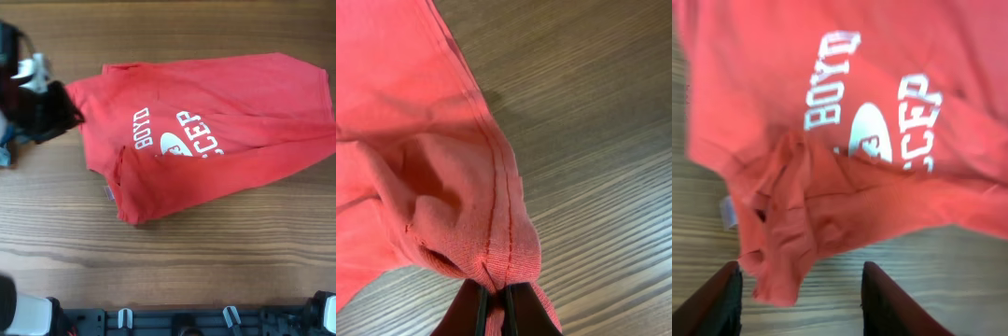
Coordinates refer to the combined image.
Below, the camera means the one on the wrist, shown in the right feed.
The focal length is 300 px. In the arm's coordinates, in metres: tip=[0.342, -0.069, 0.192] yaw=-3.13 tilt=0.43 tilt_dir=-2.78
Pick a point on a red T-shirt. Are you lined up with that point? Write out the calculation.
Red T-shirt: at (784, 233)
Going straight down, the gripper lands at: (716, 144)
Offset right in the picture ≈ 0.053 m
Offset up in the picture ≈ -0.084 m
Picture right, in the arm's axes = (cos(yaw), sin(yaw)) = (cos(-3.13), sin(-3.13)) = (-1.000, -0.012)
Picture up, in the arm's axes = (-sin(yaw), cos(yaw)) = (0.012, -1.000)
Move = offset right * picture right + offset up * picture up = 0.053 * (-1.000, -0.012) + (-0.084) * (0.012, -1.000) = (-0.054, 0.083) m
New position = tip + move = (0.342, -0.069) + (-0.054, 0.083) = (0.288, 0.014) m
Distance to move = sqrt((-0.054)^2 + 0.083^2) = 0.099 m
Lined up (within 0.02 m)? 0.099 >= 0.02, so no
